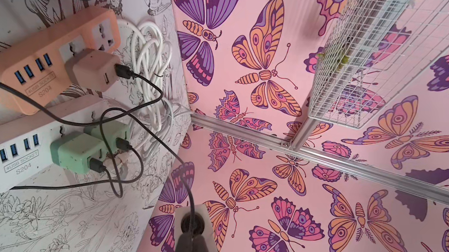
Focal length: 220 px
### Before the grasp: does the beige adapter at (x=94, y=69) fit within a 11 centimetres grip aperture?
Yes

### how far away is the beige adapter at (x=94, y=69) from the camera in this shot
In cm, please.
The camera is 22.8 centimetres from the beige adapter at (x=94, y=69).

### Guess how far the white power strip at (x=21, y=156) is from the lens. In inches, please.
It's 8.6 inches away.

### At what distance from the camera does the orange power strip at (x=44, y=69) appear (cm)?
Somewhere near 21.8 centimetres.

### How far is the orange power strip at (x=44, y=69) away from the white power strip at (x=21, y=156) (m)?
About 0.086 metres, straight-line.

